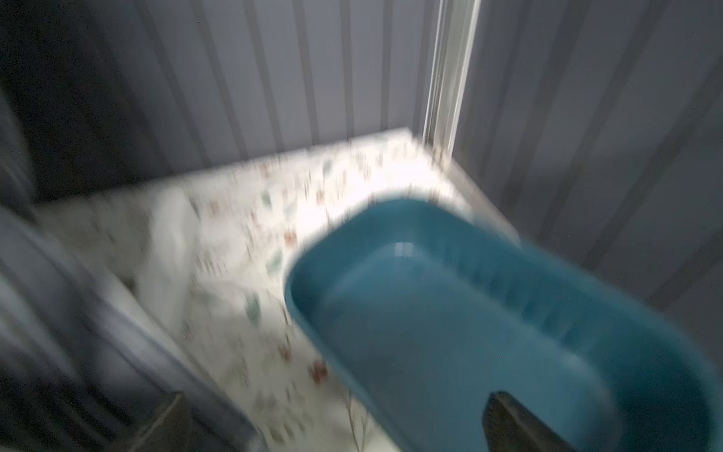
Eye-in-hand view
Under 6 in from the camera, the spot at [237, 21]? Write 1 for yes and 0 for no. 0
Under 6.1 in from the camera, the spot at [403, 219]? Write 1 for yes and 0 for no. 0
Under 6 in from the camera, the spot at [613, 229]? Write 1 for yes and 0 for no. 0
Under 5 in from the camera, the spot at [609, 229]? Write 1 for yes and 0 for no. 0
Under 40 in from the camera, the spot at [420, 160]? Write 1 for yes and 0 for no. 1
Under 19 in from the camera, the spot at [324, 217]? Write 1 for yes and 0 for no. 1
